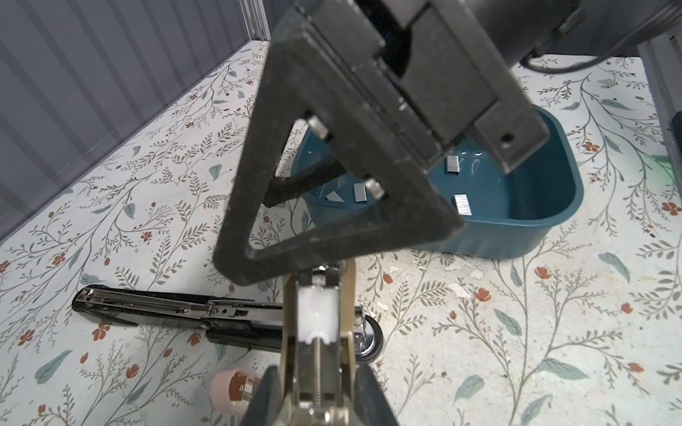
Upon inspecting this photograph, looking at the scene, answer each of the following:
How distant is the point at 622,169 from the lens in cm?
35.0

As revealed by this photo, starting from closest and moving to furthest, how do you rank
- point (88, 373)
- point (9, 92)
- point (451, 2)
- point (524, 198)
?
point (451, 2)
point (88, 373)
point (524, 198)
point (9, 92)

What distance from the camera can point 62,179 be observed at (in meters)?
0.45

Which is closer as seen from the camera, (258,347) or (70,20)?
(258,347)

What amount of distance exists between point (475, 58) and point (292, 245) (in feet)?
0.23

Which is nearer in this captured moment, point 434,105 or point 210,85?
point 434,105

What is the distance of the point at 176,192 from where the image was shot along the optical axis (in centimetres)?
39.7

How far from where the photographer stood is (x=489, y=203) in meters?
0.34

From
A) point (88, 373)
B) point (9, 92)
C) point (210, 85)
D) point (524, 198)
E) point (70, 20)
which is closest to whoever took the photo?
point (88, 373)

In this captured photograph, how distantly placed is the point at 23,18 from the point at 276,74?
1.787ft

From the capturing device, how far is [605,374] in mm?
234

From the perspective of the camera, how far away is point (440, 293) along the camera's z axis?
28.0cm

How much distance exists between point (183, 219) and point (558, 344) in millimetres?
387

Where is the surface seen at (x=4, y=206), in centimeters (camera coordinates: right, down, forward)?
(-47.6, -0.9, 39.5)

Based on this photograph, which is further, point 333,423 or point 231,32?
point 231,32

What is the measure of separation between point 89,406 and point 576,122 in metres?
0.58

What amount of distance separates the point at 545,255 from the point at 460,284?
0.271ft

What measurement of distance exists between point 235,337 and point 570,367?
25.8cm

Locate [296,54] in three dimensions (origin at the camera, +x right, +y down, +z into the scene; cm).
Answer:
(-1.0, -3.2, 6.6)

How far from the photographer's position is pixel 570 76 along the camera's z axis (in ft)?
1.53

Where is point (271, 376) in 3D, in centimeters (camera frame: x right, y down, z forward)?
(-2.0, 4.3, 8.7)

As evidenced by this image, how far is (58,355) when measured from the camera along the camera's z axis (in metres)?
0.27

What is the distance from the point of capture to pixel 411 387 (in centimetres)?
23.7
